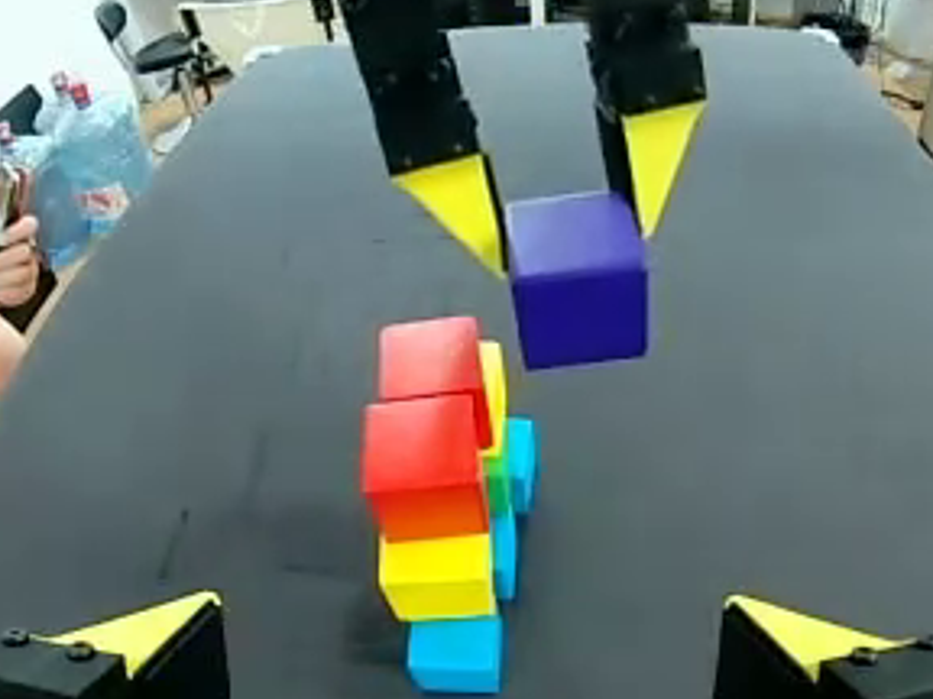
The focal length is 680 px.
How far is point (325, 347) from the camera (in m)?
0.382
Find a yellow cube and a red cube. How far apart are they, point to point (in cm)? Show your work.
Yellow cube: at (442, 577), depth: about 18.5 cm
Red cube: at (419, 470), depth: about 17.7 cm
Offset across the image: about 3.3 cm
Depth offset = 18.5 - 17.7 = 0.8 cm
Total distance = sqrt(offset across the image^2 + depth offset^2) = sqrt(3.3^2 + 0.8^2) = 3.4 cm
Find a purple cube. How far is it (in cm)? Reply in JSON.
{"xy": [578, 247], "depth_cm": 15.0}
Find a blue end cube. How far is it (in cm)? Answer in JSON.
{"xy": [455, 652], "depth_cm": 22.5}
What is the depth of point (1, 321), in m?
0.821
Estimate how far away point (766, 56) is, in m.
0.614
